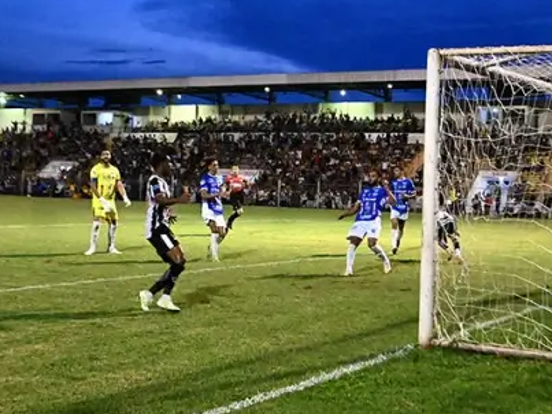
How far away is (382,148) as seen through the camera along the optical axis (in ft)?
159

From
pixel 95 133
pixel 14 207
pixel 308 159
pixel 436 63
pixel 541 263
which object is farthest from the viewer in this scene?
pixel 95 133

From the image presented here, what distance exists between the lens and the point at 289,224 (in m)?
29.6

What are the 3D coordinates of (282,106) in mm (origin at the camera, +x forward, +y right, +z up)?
(58525, 503, 7047)

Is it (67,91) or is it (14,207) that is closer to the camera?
(14,207)

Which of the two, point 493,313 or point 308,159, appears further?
point 308,159

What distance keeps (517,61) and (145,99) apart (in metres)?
58.2

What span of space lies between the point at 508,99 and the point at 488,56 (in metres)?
0.92

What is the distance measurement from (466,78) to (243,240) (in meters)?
13.3

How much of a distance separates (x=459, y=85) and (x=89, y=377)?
15.9 ft

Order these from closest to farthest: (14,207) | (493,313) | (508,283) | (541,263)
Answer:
(493,313) → (508,283) → (541,263) → (14,207)

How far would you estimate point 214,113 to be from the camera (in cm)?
6161

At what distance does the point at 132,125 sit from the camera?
208ft

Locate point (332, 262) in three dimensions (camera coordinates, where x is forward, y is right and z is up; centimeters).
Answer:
(1640, 111, -109)

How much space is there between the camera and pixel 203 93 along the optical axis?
6083 centimetres

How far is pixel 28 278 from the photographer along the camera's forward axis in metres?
13.2

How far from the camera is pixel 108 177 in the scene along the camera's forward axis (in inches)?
684

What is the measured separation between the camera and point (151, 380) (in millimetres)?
6926

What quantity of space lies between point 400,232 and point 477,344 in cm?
1111

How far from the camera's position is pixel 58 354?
796cm

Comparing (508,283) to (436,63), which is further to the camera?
(508,283)

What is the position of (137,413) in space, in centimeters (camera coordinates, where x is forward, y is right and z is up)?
(601, -98, -146)

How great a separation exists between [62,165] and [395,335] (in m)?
49.8
